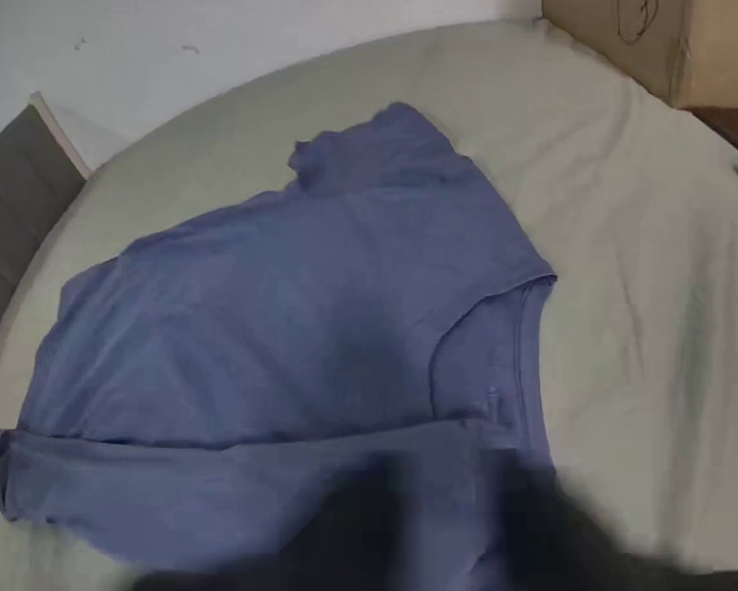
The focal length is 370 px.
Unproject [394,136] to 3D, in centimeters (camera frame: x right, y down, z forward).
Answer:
(2.6, -19.5, 42.6)

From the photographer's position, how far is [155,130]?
94.2 cm

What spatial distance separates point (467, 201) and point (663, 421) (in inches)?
9.44

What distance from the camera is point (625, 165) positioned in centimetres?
29.0

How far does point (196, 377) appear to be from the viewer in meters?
0.296

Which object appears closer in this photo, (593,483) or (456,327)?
(593,483)

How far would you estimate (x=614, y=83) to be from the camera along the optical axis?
1.315 ft

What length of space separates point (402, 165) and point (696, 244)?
0.984 feet

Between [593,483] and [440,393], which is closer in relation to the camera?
[593,483]

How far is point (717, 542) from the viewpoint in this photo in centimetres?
10.5

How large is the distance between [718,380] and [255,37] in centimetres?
111.3

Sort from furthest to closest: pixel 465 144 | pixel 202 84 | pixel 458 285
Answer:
pixel 202 84 > pixel 465 144 > pixel 458 285

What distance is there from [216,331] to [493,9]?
96.1 cm

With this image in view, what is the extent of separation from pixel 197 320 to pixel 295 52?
0.828 m

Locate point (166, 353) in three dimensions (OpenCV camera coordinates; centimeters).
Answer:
(-19.9, 5.4, 32.7)

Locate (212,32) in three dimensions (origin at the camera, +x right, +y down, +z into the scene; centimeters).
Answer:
(-45.2, -68.6, 77.5)

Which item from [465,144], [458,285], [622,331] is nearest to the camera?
[622,331]

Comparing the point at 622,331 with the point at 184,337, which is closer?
the point at 622,331

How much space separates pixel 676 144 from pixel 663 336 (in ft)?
0.894

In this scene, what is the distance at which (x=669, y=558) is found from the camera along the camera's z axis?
11.4cm

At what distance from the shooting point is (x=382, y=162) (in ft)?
1.302

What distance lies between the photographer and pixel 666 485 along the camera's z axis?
139 millimetres

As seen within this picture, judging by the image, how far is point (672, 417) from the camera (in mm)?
158
